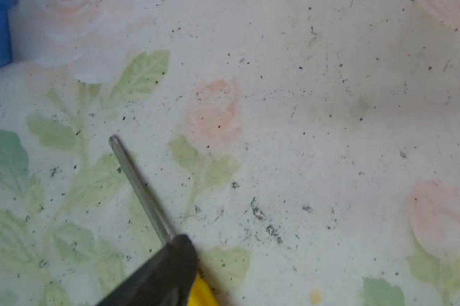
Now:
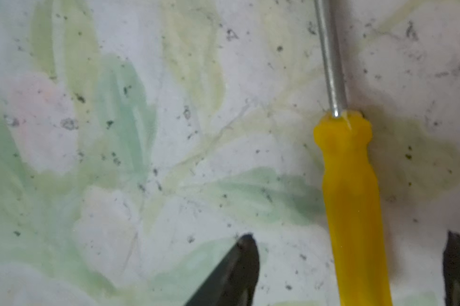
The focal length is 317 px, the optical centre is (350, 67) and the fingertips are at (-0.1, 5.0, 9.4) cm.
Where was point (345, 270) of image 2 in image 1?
out of view
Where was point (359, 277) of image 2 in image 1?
out of view
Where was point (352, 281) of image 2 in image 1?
out of view
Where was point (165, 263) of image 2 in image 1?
out of view
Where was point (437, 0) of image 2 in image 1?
[200, 191]
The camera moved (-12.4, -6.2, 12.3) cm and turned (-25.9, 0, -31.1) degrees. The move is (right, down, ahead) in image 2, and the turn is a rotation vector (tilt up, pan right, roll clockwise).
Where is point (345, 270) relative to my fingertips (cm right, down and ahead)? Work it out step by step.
Same point in image 1: out of view, so can't triangulate
Estimated depth: about 9.7 cm
Right of the camera: about -0.1 cm
Down from the camera: about 5.8 cm
From the fingertips = (right, down, depth) - fingertips = (-0.1, 5.8, 9.7) - (-0.1, 5.0, 9.4) = (0.0, 0.8, 0.3) cm
Is that point where the fingertips would close? yes
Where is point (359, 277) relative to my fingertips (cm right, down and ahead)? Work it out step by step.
Same point in image 1: out of view, so can't triangulate
Estimated depth: about 9.6 cm
Right of the camera: about 0.3 cm
Down from the camera: about 5.9 cm
From the fingertips = (right, down, depth) - fingertips = (0.3, 5.9, 9.6) - (-0.1, 5.0, 9.4) = (0.4, 0.9, 0.2) cm
Is that point where the fingertips would close? yes
